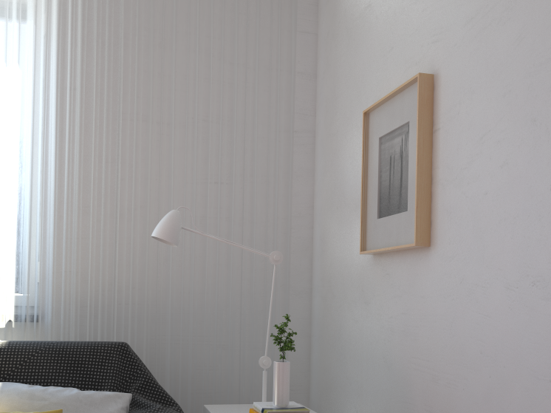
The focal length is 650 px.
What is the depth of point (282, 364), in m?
1.98
